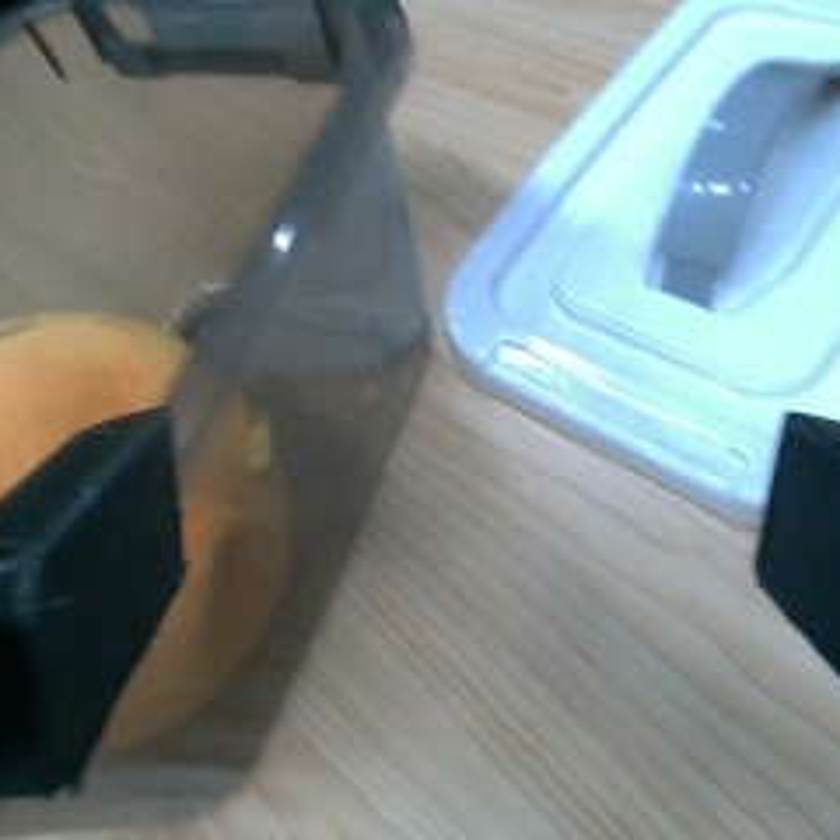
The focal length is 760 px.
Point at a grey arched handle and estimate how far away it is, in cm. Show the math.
Location: (768, 99)
Edge pixels: (661, 280), (810, 64)
Span in pixels = √((810 - 661)² + (280 - 64)²) = 262 px
Real span ≈ 8.7 cm
Distance = focal length · real span / span in pixels = 760 · 8.7 / 262 = 25.2 cm
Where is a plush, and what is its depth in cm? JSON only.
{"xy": [57, 372], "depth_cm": 20.6}
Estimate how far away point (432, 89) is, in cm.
37.9
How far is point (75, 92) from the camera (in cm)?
26.6
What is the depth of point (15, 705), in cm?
6.5
